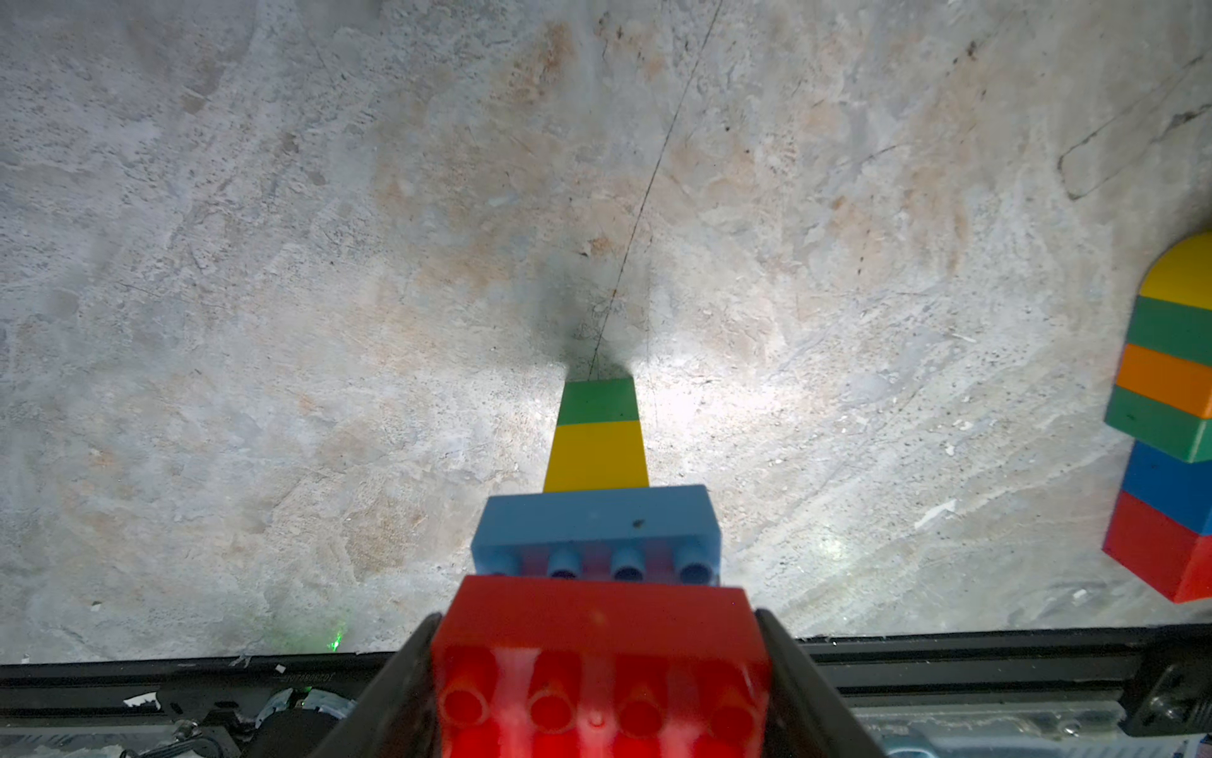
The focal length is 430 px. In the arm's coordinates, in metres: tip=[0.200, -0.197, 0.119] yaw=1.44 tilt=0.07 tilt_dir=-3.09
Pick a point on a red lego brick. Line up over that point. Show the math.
Red lego brick: pixel (595, 669)
Spot straight below the gripper: (599, 628)
Error right in the image: about 0.000 m
Error up in the image: about 0.011 m, after correcting for the viewing angle (in raw pixels, the point is below the landing spot)
Image right, in the arm's axes = (cos(yaw), sin(yaw)) = (cos(1.44), sin(1.44)) = (0.130, 0.991)
Image up, in the arm's axes = (-sin(yaw), cos(yaw)) = (-0.991, 0.130)
Move = error right * image right + error up * image up = 0.000 * (0.130, 0.991) + 0.011 * (-0.991, 0.130) = (-0.011, 0.001) m
Goal = tip + move = (0.200, -0.197) + (-0.011, 0.001) = (0.189, -0.196) m
Length of the move = sqrt((-0.011)^2 + 0.001^2) = 0.011 m
Lined up before the move (within 0.02 m)? 0.011 < 0.02, so yes
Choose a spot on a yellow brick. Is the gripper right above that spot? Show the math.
Yellow brick: pixel (595, 451)
Spot straight below the gripper: (599, 628)
Error right in the image: about -0.002 m
Error up in the image: about 0.009 m
Image right, in the arm's axes = (cos(yaw), sin(yaw)) = (cos(1.44), sin(1.44)) = (0.130, 0.991)
Image up, in the arm's axes = (-sin(yaw), cos(yaw)) = (-0.991, 0.130)
Move = error right * image right + error up * image up = -0.002 * (0.130, 0.991) + 0.009 * (-0.991, 0.130) = (-0.009, -0.001) m
Goal = tip + move = (0.200, -0.197) + (-0.009, -0.001) = (0.191, -0.198) m
Length of the move = sqrt((-0.009)^2 + (-0.001)^2) = 0.009 m
Lined up (within 0.02 m)? 0.009 < 0.02, so yes
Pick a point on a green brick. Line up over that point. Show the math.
Green brick: pixel (595, 401)
Spot straight below the gripper: (599, 628)
Error right in the image: about -0.003 m
Error up in the image: about 0.011 m
Image right, in the arm's axes = (cos(yaw), sin(yaw)) = (cos(1.44), sin(1.44)) = (0.130, 0.991)
Image up, in the arm's axes = (-sin(yaw), cos(yaw)) = (-0.991, 0.130)
Move = error right * image right + error up * image up = -0.003 * (0.130, 0.991) + 0.011 * (-0.991, 0.130) = (-0.011, -0.002) m
Goal = tip + move = (0.200, -0.197) + (-0.011, -0.002) = (0.189, -0.199) m
Length of the move = sqrt((-0.011)^2 + (-0.002)^2) = 0.011 m
Lined up before the move (within 0.02 m)? 0.011 < 0.02, so yes
